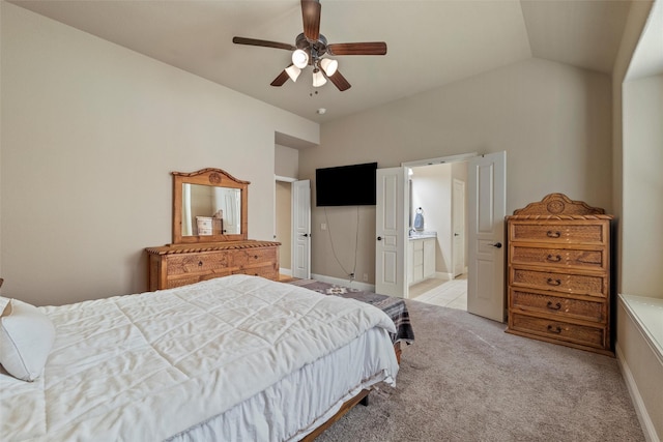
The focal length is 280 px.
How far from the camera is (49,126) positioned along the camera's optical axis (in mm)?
2525

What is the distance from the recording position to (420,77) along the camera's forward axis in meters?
3.58

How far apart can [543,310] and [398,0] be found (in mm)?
3187

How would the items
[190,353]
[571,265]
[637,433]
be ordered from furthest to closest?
[571,265], [637,433], [190,353]

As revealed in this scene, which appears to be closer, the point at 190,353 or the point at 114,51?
the point at 190,353

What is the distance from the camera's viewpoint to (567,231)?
267 cm

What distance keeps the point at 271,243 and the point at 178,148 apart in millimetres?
1630

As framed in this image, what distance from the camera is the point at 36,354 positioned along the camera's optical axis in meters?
0.93

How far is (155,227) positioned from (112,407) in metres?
2.83

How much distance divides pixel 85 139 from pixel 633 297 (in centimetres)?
499

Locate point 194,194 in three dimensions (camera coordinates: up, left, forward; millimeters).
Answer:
(341, 1739, 3502)

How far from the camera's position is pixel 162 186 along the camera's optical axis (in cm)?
323

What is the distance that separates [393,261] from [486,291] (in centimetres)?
132

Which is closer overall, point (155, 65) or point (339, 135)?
point (155, 65)

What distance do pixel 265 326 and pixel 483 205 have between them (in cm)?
310

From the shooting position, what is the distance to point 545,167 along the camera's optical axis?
310cm

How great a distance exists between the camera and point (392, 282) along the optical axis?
4309 millimetres

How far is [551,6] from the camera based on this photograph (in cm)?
228

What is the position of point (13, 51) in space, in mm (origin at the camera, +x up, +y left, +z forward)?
(1456, 2721, 2369)

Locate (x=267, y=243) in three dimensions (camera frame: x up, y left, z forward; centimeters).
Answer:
(-30, 85, 367)

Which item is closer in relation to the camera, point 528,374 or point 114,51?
point 528,374

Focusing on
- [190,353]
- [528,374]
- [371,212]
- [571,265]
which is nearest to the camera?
[190,353]

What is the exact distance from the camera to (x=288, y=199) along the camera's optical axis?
610 centimetres
